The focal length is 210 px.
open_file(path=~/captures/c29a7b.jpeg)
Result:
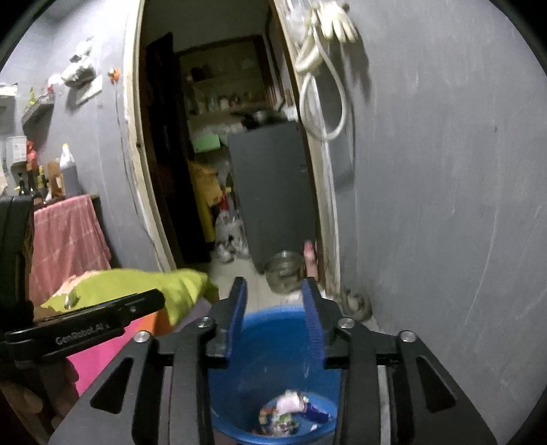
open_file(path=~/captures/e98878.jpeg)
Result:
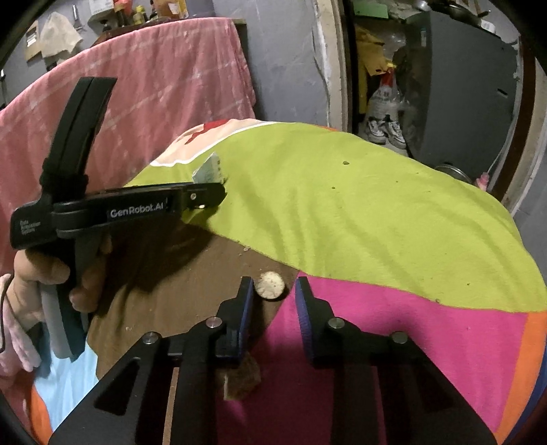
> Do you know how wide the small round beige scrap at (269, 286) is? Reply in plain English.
roughly 18 mm
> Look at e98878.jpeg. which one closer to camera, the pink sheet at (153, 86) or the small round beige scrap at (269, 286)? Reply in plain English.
The small round beige scrap is closest.
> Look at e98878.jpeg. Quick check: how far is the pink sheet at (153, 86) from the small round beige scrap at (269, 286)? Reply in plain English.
About 373 mm.
